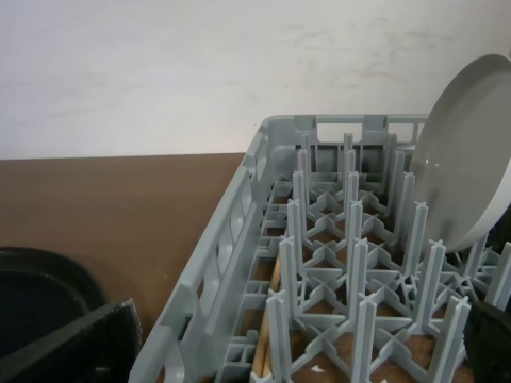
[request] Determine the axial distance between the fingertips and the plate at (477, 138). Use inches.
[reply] About 9.6 in, forward only.
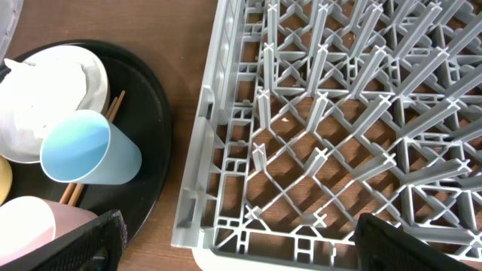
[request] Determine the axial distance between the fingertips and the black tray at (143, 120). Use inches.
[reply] About 9.6 in, forward only.
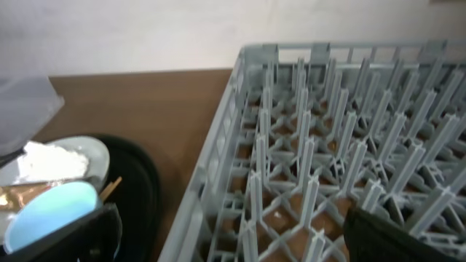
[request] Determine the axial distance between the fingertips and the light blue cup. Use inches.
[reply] About 4.9 in, forward only.
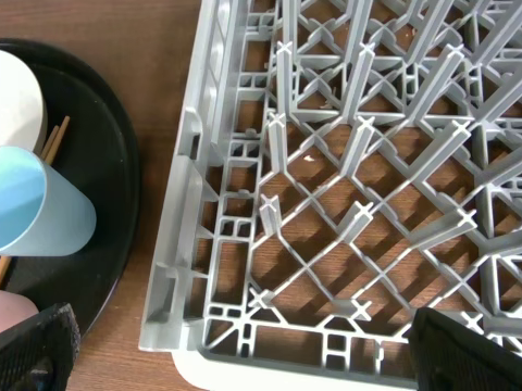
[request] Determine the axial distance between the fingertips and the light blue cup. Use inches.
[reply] About 7.1 in, forward only.
